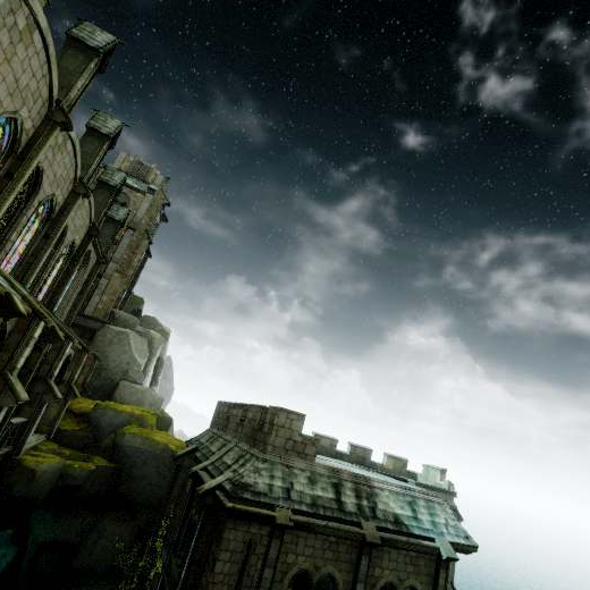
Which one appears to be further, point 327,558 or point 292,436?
point 292,436

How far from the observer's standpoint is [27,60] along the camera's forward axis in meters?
13.0

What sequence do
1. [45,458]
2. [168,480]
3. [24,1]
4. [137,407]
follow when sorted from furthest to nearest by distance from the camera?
1. [137,407]
2. [168,480]
3. [45,458]
4. [24,1]

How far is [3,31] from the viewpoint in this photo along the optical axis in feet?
37.5

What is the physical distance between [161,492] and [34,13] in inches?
944

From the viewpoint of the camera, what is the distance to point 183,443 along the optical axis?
26.5 metres

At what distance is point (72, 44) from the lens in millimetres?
16244

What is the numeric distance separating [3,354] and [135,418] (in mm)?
14436

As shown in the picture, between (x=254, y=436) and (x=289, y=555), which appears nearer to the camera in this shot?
(x=289, y=555)

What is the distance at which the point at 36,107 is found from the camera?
14.6m

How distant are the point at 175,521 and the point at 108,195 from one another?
21758mm

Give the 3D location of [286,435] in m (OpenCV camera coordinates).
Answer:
(-0.30, 5.97, 15.40)

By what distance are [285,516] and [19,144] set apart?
17.0m

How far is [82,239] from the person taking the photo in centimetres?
2599

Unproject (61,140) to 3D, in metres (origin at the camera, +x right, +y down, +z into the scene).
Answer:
(-10.66, -7.11, 17.51)

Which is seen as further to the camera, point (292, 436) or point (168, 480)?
point (168, 480)

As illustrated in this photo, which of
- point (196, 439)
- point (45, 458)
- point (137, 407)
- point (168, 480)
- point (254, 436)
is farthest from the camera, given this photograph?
point (137, 407)

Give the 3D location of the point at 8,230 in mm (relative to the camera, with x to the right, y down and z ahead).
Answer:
(-12237, -2734, 16422)

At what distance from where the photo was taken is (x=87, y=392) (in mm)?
28921

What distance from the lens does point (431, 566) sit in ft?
48.2

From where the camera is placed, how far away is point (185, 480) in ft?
69.6

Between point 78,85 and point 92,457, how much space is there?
20132 mm

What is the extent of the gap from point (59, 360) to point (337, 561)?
15.7 m
